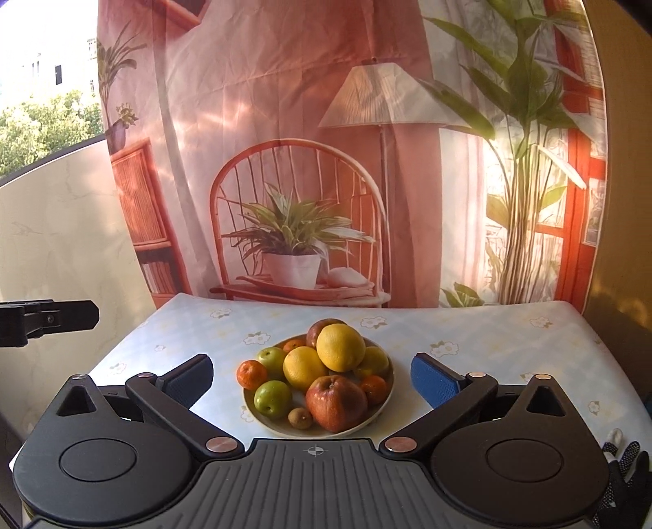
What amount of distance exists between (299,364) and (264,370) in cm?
4.7

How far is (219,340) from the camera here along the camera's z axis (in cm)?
52.2

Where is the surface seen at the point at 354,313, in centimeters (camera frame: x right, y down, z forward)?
(7.6, 5.4, 55.3)

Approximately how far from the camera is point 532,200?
0.466m

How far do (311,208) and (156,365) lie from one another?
0.423m

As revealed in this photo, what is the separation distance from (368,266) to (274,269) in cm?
22.0

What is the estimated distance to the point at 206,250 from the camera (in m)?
0.746

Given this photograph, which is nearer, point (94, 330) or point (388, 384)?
point (388, 384)

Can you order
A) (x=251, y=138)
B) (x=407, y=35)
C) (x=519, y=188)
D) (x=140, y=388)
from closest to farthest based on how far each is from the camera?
1. (x=140, y=388)
2. (x=407, y=35)
3. (x=519, y=188)
4. (x=251, y=138)

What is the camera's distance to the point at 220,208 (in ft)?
2.201

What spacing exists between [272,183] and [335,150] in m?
0.152

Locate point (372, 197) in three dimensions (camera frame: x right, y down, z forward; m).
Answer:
(0.113, -0.166, 0.564)

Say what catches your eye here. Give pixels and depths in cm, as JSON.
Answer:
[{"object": "counter", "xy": [509, 346], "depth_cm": 38.9}, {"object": "big yellow citrus", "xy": [340, 346], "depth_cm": 33.8}, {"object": "red apple", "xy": [335, 402], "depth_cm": 29.8}, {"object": "green apple", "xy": [273, 399], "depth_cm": 33.1}, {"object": "small brown fruit", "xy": [300, 418], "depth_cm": 31.8}]

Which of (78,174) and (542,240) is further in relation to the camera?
(78,174)

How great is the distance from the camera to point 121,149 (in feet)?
2.144

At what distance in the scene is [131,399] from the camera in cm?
7.5

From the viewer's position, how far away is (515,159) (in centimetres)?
44.6

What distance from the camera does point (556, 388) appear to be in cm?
6.6
